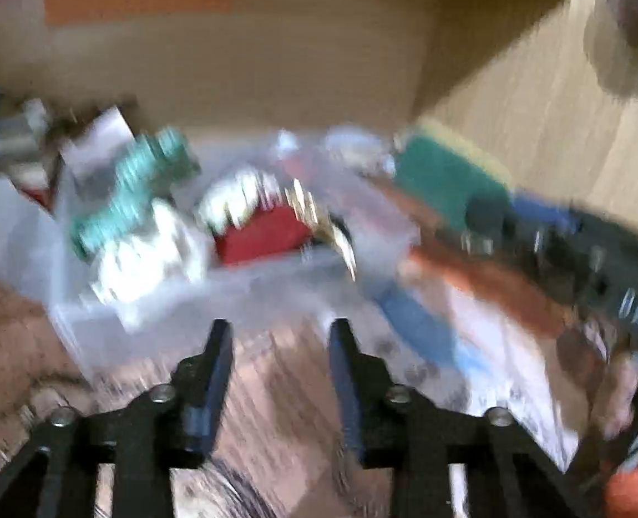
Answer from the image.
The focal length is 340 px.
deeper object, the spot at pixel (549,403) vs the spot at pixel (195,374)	the spot at pixel (549,403)
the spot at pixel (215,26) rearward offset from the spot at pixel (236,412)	10.6 cm
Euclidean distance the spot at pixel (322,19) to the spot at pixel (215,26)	13.7 cm
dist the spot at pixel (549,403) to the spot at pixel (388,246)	20.4 cm
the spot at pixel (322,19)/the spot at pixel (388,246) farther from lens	the spot at pixel (322,19)
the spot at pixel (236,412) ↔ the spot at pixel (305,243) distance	12.4 cm
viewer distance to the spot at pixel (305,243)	24.0 cm
